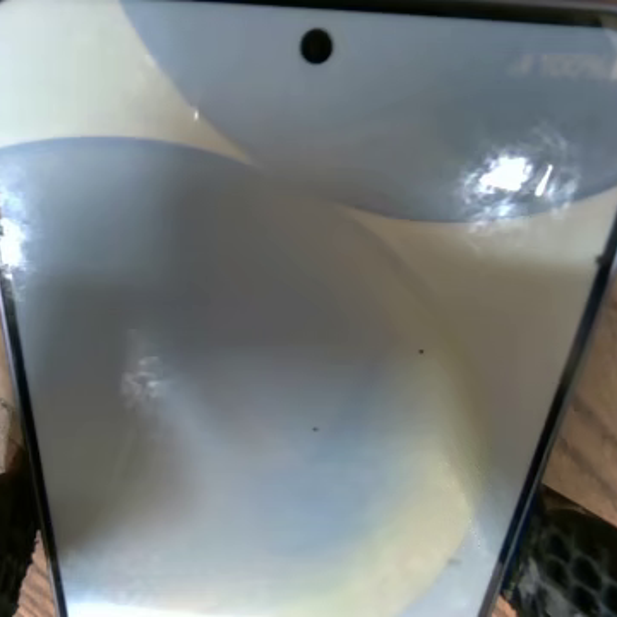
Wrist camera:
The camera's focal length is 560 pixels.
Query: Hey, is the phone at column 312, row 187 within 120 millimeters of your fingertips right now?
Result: yes
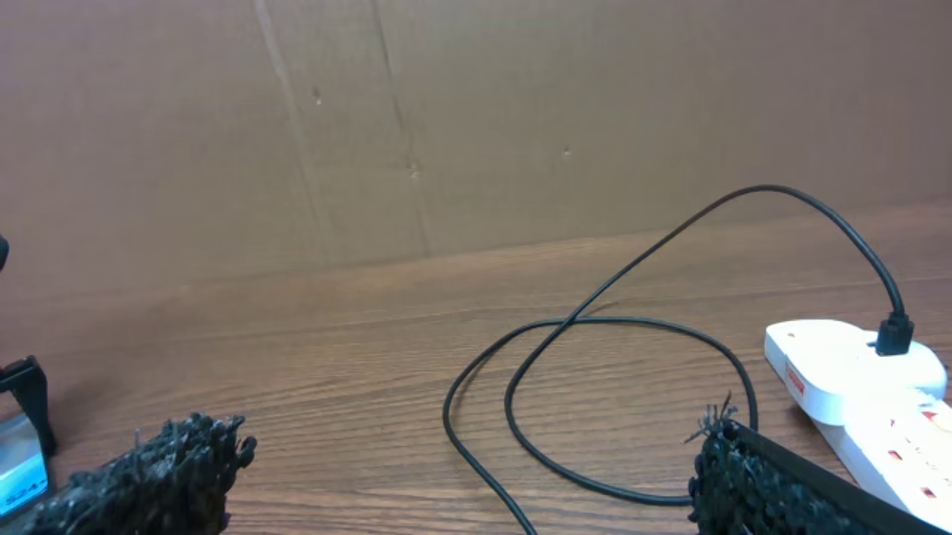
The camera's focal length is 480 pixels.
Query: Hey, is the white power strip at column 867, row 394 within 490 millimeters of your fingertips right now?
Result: yes
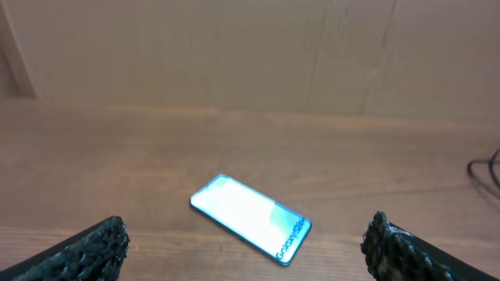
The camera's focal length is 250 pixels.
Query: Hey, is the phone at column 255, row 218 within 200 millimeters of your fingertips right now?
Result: no
